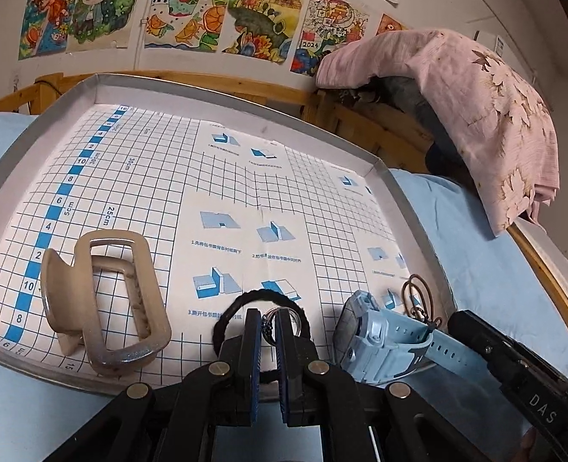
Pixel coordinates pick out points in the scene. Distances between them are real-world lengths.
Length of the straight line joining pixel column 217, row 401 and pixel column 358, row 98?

0.84m

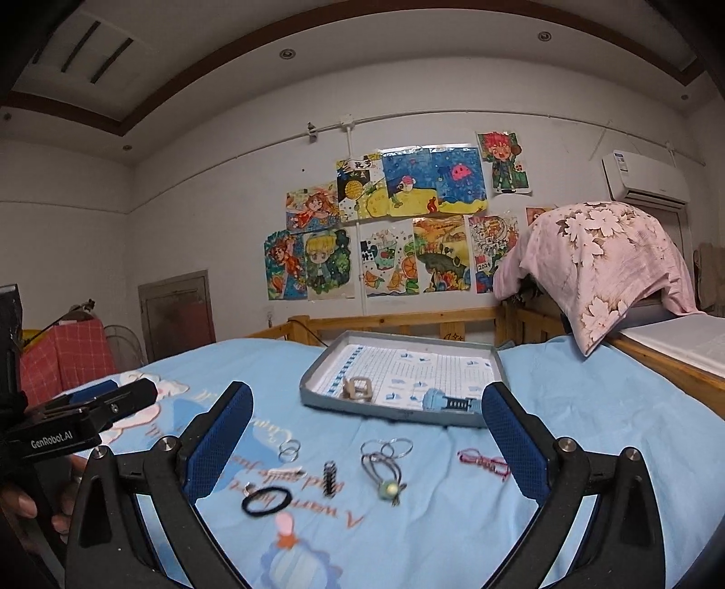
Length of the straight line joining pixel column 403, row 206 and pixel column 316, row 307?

0.68m

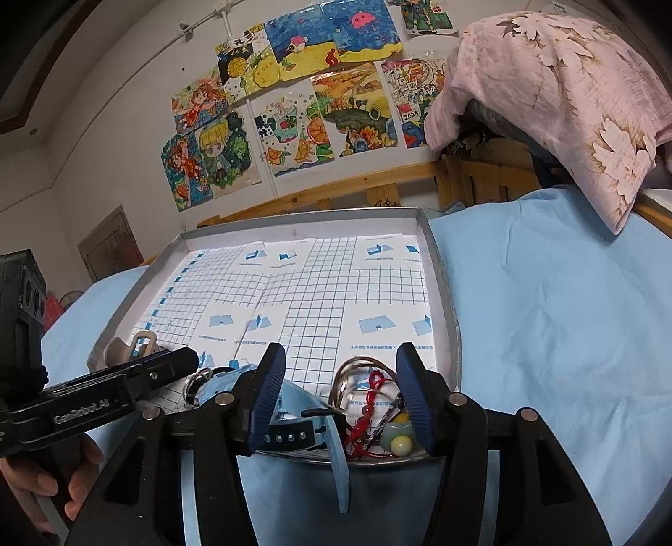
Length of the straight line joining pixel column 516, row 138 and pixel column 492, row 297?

0.38m

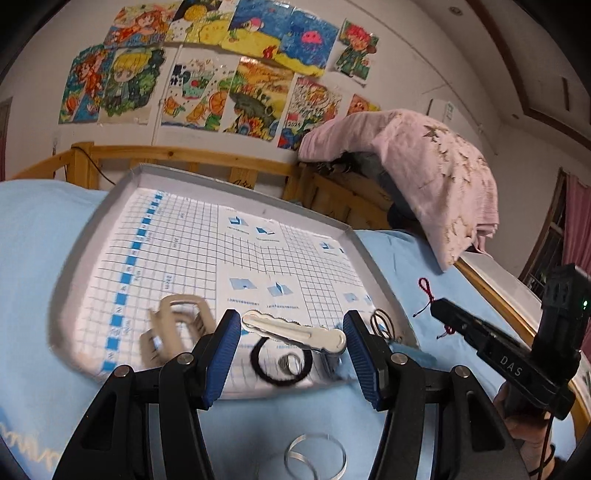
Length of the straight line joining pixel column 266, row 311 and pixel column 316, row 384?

0.08m

